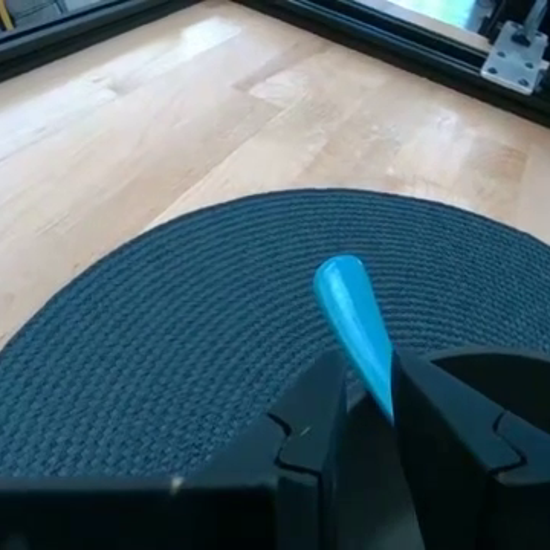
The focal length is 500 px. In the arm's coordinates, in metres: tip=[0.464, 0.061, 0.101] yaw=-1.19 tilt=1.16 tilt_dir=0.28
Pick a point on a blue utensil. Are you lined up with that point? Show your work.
Blue utensil: pixel (342, 284)
Spot straight below the gripper: (283, 525)
Offset right in the picture ~ -0.004 m
Offset up in the picture ~ 0.025 m
Picture right, in the arm's axes = (cos(yaw), sin(yaw)) = (cos(-1.19), sin(-1.19)) = (0.372, -0.928)
Picture up, in the arm's axes = (-sin(yaw), cos(yaw)) = (0.928, 0.372)
Move = offset right * picture right + offset up * picture up = -0.004 * (0.372, -0.928) + 0.025 * (0.928, 0.372) = (0.022, 0.013) m
New position = tip + move = (0.464, 0.061) + (0.022, 0.013) = (0.486, 0.074) m
Length of the move = sqrt(0.022**2 + 0.013**2) = 0.026 m
Lined up (within 0.02 m)? 0.026 >= 0.02, so no
